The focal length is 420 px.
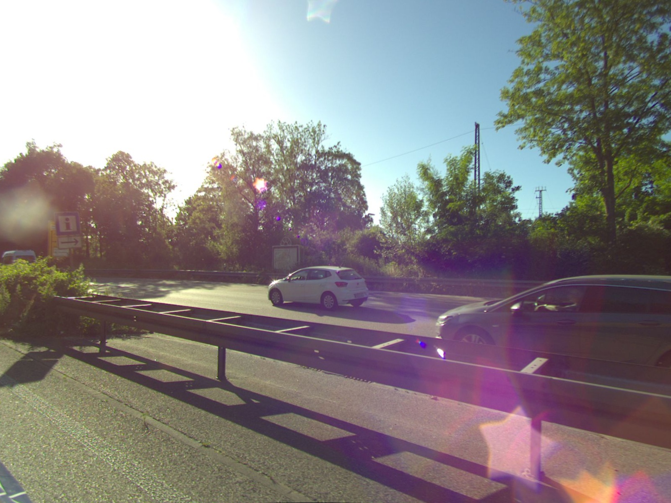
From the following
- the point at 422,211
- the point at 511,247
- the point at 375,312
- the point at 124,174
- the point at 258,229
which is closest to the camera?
the point at 375,312

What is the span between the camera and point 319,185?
45721 mm

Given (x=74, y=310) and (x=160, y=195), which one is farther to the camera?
(x=160, y=195)

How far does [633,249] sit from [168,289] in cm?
2250

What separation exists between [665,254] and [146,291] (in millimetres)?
23890

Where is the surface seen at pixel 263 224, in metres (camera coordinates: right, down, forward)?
(-5.86, -2.08, 33.60)

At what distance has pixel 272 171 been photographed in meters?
33.7

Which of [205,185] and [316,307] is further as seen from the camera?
[205,185]

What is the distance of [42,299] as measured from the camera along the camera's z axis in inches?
357

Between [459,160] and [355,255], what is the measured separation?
919 centimetres

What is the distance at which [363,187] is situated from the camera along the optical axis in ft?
168

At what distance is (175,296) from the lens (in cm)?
1988

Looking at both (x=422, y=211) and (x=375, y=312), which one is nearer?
(x=375, y=312)

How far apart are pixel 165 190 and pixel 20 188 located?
56.8 feet

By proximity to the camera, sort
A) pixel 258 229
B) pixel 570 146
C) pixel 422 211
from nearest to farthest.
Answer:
pixel 570 146
pixel 422 211
pixel 258 229

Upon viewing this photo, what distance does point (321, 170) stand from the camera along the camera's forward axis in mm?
46781

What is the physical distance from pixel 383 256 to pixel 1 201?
2018 inches

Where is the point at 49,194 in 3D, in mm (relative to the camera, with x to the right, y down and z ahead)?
(-37387, -7264, 52969)

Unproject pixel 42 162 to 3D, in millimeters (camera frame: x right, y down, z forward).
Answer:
(-39762, -11767, 54958)

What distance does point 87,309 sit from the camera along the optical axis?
799 cm

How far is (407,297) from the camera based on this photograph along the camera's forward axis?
13211 mm

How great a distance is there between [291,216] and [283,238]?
1293cm

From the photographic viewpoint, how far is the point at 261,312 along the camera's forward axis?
13960 mm
